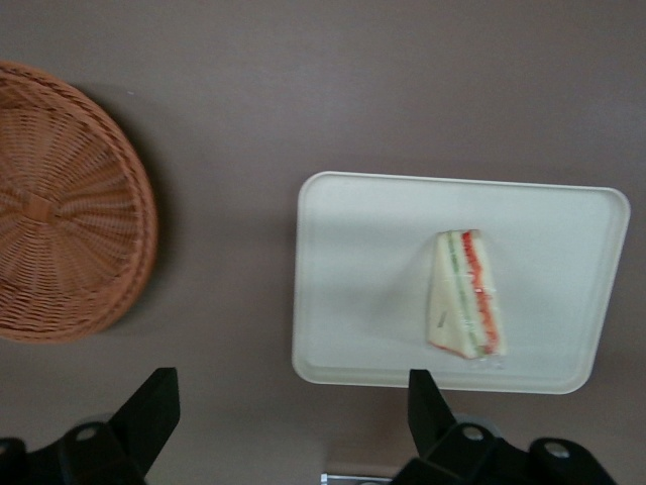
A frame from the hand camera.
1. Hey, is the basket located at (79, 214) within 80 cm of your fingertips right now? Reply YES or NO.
YES
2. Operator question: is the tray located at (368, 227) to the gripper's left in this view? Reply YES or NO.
NO
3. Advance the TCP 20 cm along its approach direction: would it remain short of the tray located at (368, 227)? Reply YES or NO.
YES
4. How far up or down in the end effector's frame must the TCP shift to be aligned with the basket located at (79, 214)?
up by 4.3 cm
